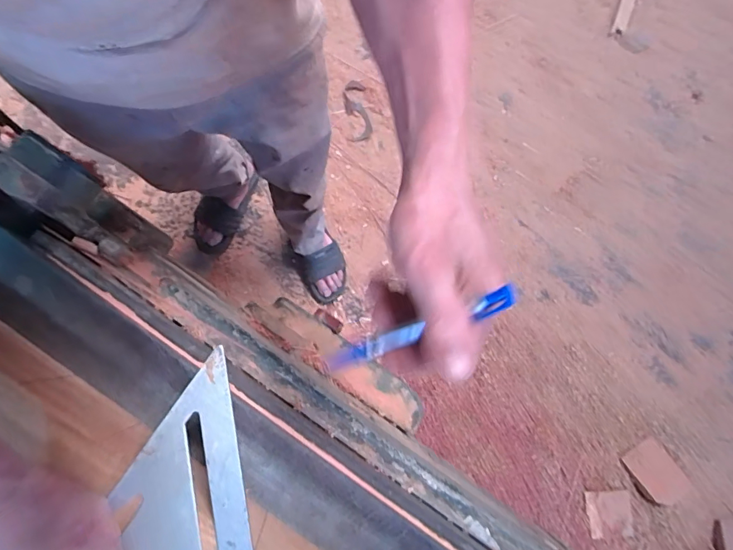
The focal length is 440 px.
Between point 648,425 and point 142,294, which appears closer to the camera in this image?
point 142,294

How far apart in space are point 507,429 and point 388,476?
2.502ft

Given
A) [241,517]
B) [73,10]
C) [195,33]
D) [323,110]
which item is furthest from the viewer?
[323,110]

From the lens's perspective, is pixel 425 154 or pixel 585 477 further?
pixel 585 477

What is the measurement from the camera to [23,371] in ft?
1.12

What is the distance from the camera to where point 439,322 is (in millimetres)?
236

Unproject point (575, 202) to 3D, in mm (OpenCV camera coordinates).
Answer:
(600, -209, 1303)

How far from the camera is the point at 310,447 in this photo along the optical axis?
1.380ft

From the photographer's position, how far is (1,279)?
0.40 metres

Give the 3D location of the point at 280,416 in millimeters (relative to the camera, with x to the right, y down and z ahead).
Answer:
(-84, 137, 427)

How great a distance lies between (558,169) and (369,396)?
975 mm

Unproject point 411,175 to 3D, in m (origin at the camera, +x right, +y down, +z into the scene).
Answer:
(0.026, -0.059, 0.264)

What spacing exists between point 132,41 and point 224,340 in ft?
0.93

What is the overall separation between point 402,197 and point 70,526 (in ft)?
0.96

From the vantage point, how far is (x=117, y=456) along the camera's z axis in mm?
327

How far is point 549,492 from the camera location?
3.532ft

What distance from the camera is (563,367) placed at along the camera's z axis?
1193 mm

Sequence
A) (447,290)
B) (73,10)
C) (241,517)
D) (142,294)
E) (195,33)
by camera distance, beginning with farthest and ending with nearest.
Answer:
1. (142,294)
2. (195,33)
3. (241,517)
4. (73,10)
5. (447,290)

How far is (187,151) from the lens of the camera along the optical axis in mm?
734

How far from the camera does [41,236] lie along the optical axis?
0.43 meters

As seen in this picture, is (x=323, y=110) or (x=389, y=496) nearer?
(x=389, y=496)

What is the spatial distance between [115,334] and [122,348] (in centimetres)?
1.4

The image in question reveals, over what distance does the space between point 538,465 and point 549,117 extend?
3.089 feet
